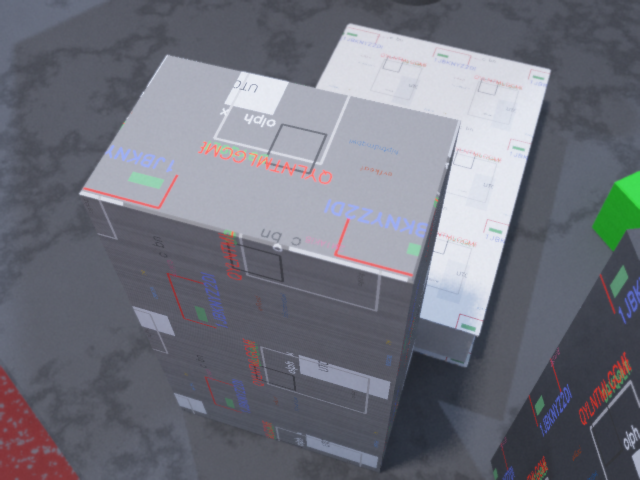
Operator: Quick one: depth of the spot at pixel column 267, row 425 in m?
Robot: About 0.323 meters from the camera.
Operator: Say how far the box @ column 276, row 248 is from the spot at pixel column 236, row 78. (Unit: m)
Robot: Close to 0.064 meters.
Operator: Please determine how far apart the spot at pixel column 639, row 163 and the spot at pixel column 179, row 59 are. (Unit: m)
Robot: They're about 0.299 meters apart.
